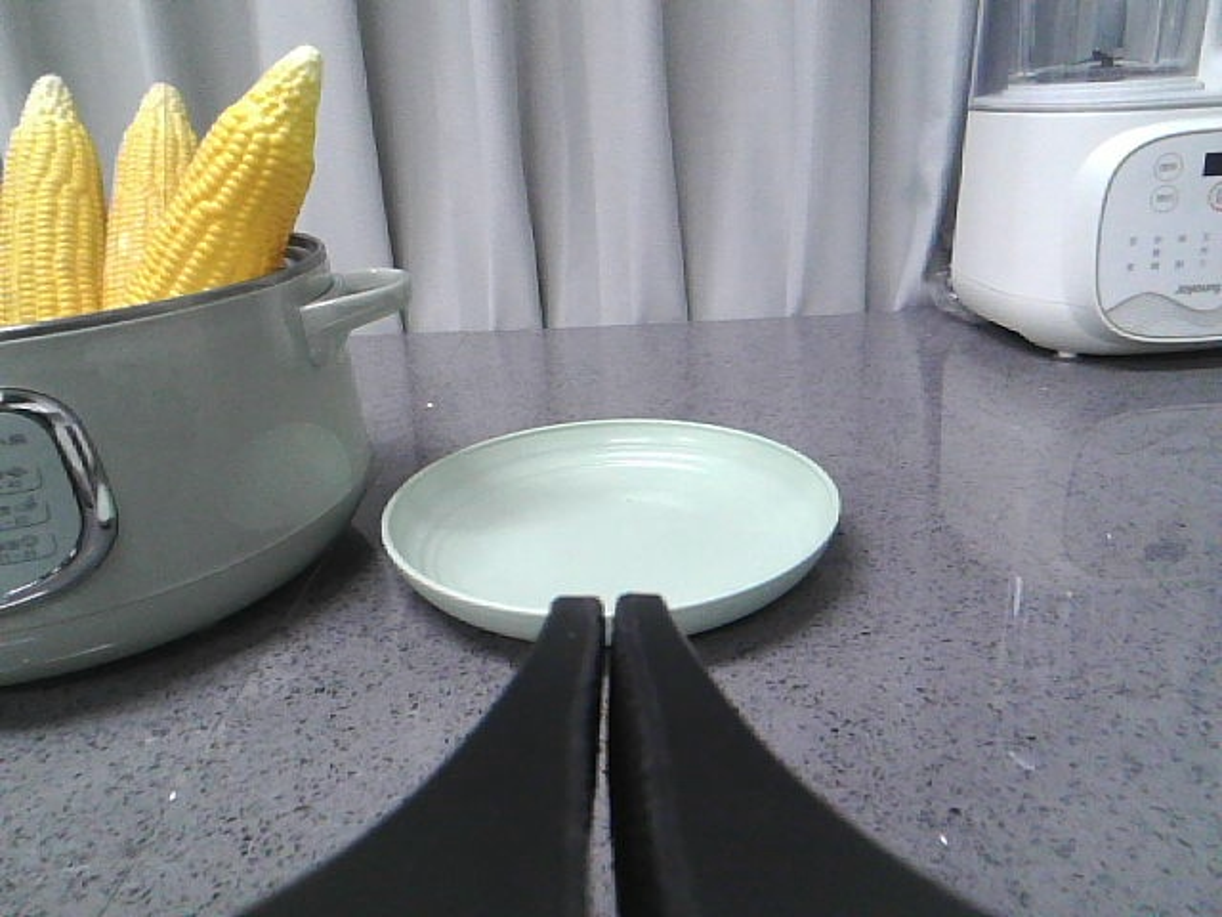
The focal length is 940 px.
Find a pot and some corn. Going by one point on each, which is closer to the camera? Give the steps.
Pot: pixel (184, 440), depth ≈ 33.3 cm
Corn: pixel (159, 144), depth ≈ 46.2 cm
Depths: 33.3 < 46.2
Answer: pot
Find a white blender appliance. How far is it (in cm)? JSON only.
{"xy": [1089, 220], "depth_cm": 59.8}
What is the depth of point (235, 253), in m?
0.364
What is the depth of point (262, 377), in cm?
35.7
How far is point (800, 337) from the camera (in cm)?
76.5
